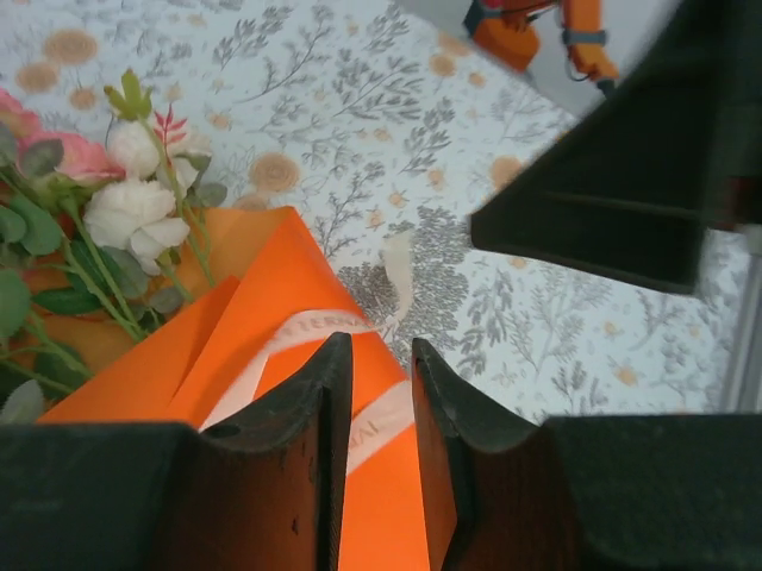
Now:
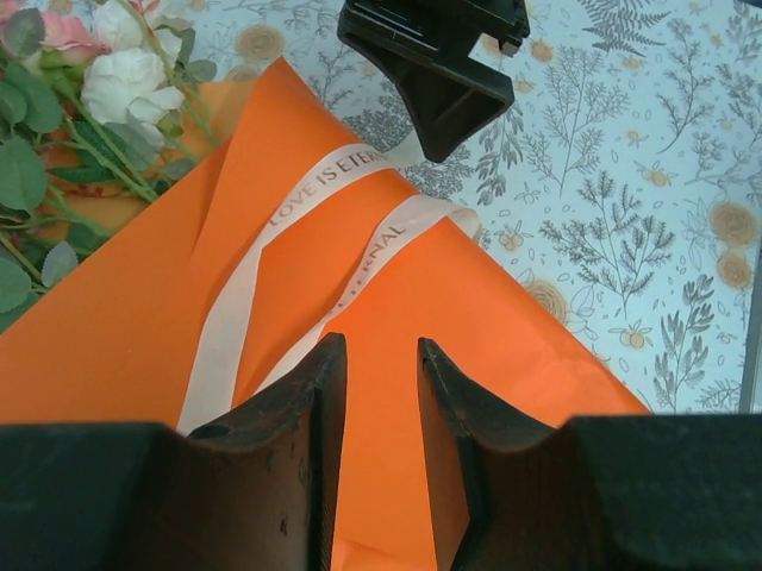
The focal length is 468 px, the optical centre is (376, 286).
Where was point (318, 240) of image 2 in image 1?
hidden
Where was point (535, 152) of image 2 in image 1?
[518, 333]
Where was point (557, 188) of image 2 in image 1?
[533, 374]
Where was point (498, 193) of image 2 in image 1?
[477, 371]
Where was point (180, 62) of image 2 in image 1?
[191, 188]
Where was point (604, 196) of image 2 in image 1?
[575, 388]
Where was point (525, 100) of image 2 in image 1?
[517, 276]
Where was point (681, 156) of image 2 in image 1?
[649, 356]
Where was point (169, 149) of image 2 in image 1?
[162, 277]
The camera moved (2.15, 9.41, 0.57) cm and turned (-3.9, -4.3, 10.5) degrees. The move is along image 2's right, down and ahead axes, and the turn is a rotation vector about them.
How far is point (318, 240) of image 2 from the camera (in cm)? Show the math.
In image 1: hidden, so can't triangulate
Estimated depth ≈ 28.3 cm
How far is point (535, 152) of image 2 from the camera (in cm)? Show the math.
In image 1: (518, 333)
Lens distortion: small
Corrected for the turn = (518, 333) rotated by (3.9, 4.3, -10.5) degrees = (560, 271)
Shift in y = 271 - 152 = 119 px
Pixels from centre = 271 - 286 = -15 px
Depth = (focal length × move down - pixels from centre × move ahead) / shift = (468 × 9.41 - (-15) × 0.57) / 119 = (4403.88 - (-8.55)) / 119 = 4412.43 / 119 = 37.1 cm
